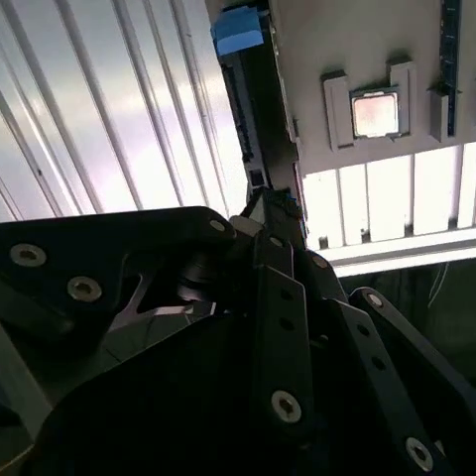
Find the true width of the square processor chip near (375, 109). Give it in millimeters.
I'd say 32 mm.
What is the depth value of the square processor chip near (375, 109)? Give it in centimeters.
About 29.1 cm.
